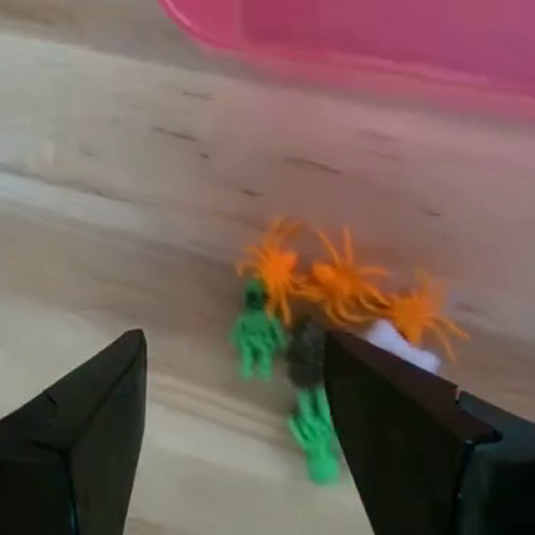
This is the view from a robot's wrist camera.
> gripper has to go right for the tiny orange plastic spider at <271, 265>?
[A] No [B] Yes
[B]
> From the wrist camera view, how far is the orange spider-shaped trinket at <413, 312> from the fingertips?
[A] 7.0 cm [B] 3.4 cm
[A]
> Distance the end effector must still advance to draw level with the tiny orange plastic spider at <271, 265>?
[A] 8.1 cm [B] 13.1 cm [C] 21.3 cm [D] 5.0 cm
[D]
